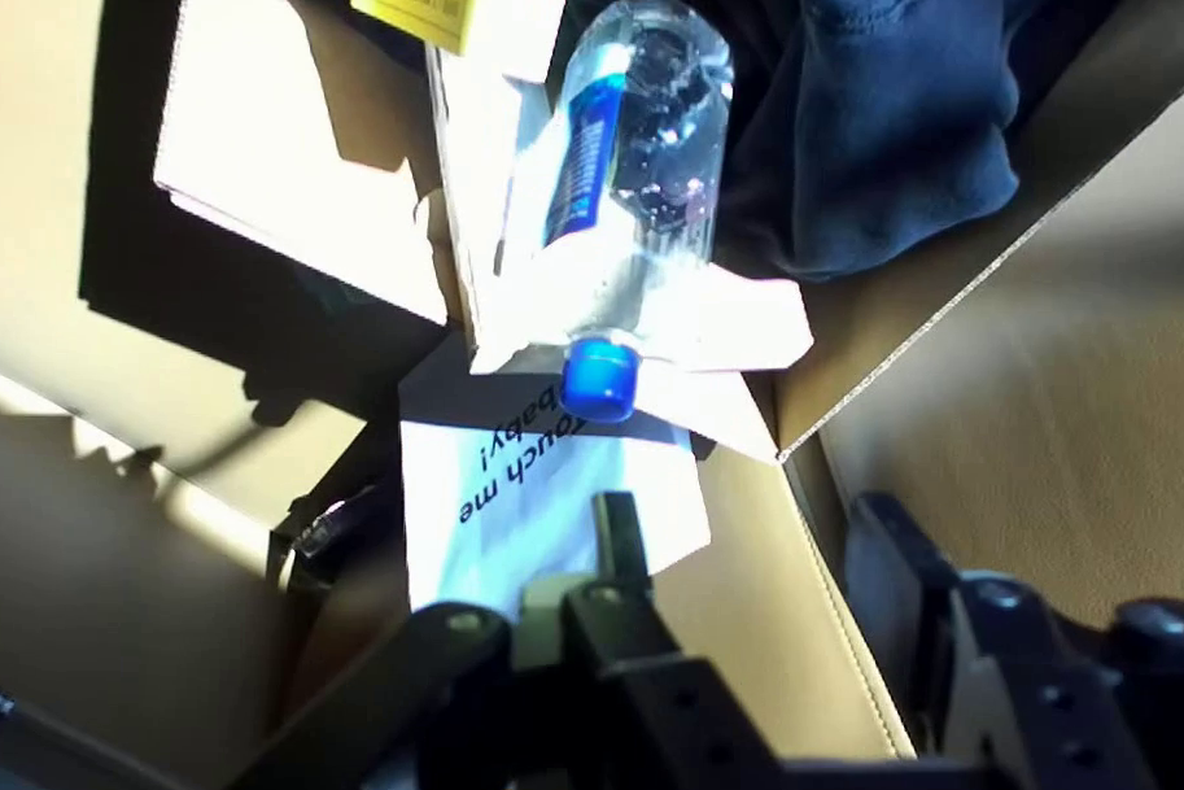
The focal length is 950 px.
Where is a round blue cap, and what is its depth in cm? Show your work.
Pixel: (601, 365)
Edges: (594, 420), (605, 341)
Size in the image = √((605 − 594)² + (420 − 341)²) = 80 px
Real size ≈ 3.1 cm
Depth = focal length × real size ÷ size in the image = 950 × 3.1 ÷ 80 = 36.8 cm
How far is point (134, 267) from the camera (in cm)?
71.0
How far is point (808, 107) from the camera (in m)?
0.339
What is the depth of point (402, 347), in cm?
75.3
